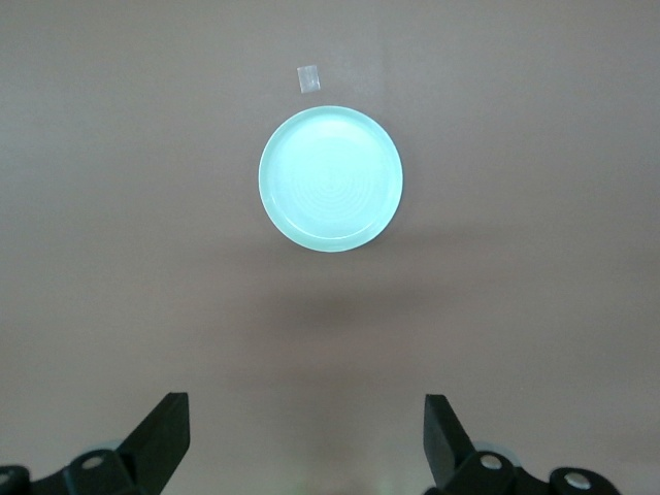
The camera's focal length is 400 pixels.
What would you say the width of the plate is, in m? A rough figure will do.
0.19 m

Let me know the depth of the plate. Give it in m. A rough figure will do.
0.52 m

